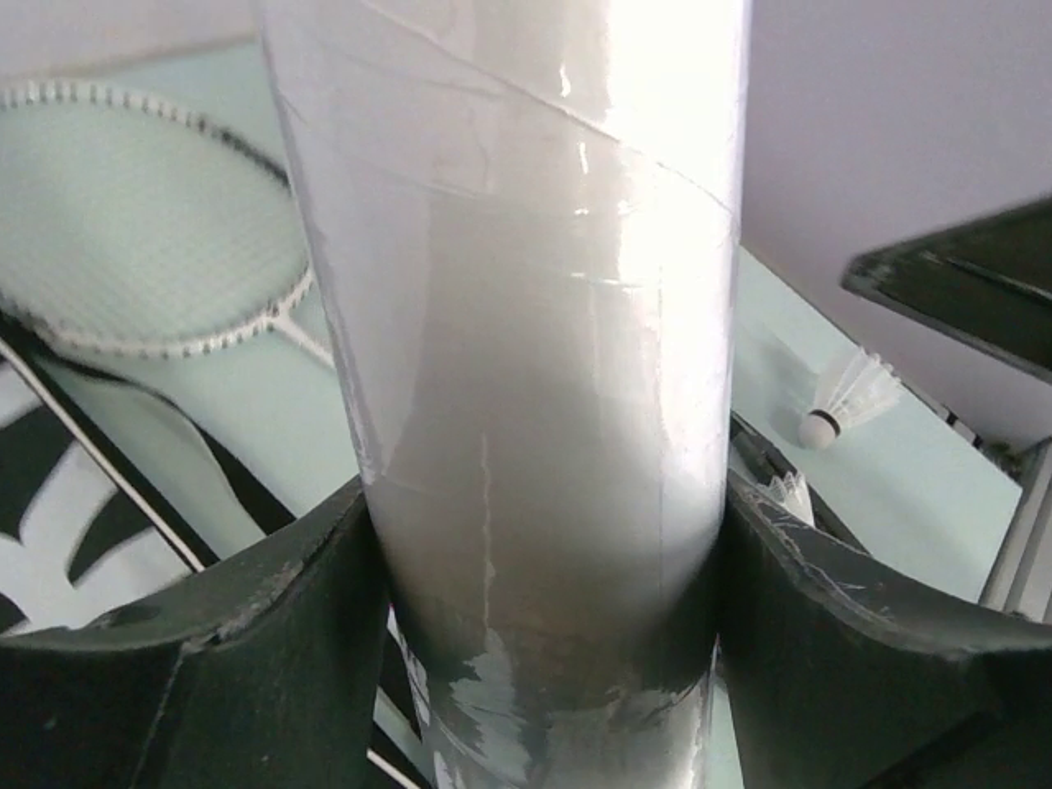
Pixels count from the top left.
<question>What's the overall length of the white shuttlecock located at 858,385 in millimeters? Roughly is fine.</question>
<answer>77 millimeters</answer>
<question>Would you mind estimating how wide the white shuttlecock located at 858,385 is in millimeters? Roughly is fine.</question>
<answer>48 millimeters</answer>
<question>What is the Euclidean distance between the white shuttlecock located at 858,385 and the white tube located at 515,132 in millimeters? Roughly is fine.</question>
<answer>498 millimeters</answer>
